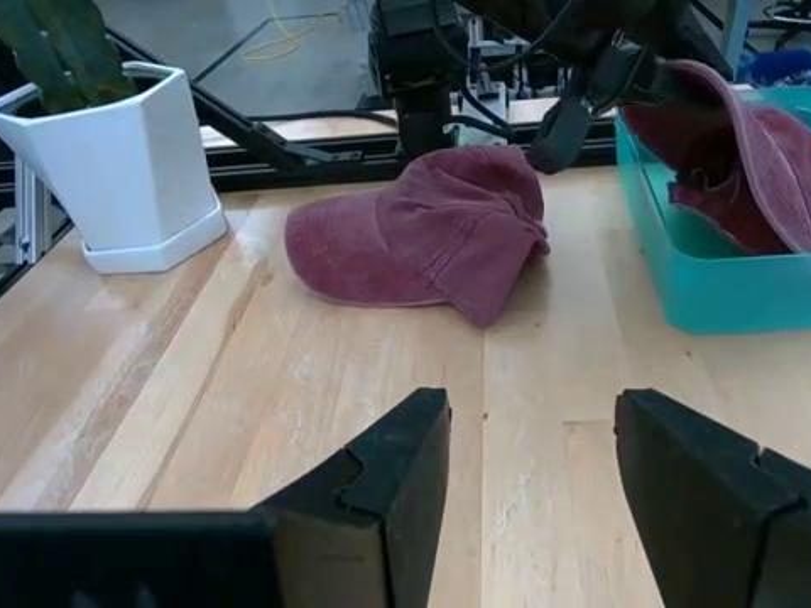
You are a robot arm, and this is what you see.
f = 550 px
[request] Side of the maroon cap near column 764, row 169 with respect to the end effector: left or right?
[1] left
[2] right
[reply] 2
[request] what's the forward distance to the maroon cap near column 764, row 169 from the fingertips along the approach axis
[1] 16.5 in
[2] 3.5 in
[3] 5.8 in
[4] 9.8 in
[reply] 4
